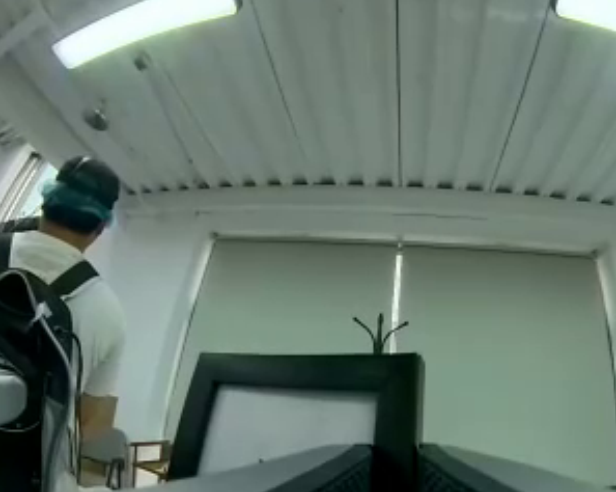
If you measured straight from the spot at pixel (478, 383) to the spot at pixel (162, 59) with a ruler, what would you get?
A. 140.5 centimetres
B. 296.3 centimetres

B. 296.3 centimetres

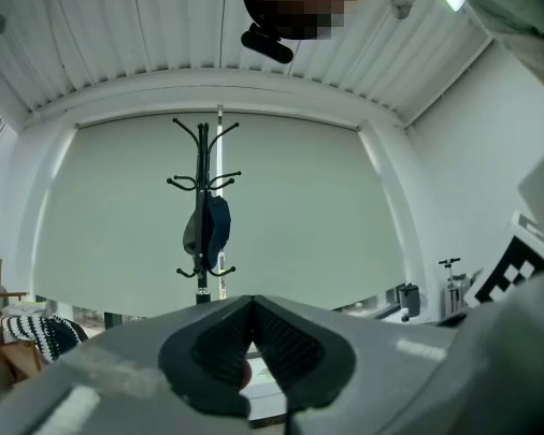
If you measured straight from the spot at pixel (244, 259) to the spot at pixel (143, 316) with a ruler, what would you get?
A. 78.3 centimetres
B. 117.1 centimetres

A. 78.3 centimetres

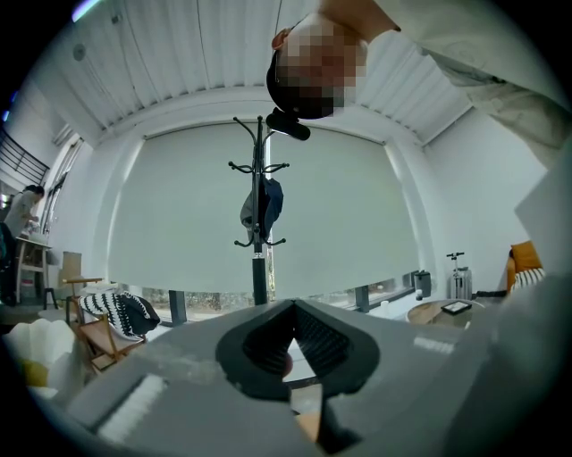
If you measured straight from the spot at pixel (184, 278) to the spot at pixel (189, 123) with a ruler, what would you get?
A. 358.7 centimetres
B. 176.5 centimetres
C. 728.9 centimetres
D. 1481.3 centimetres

B. 176.5 centimetres

